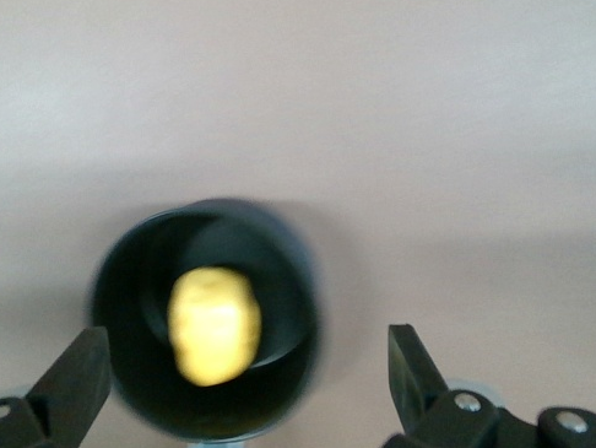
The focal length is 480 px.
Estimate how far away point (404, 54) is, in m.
0.382
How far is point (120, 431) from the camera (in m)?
0.429
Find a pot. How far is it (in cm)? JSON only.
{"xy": [130, 343], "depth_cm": 37.0}
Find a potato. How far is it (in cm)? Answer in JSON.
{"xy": [211, 324], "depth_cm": 34.7}
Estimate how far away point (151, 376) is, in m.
0.365
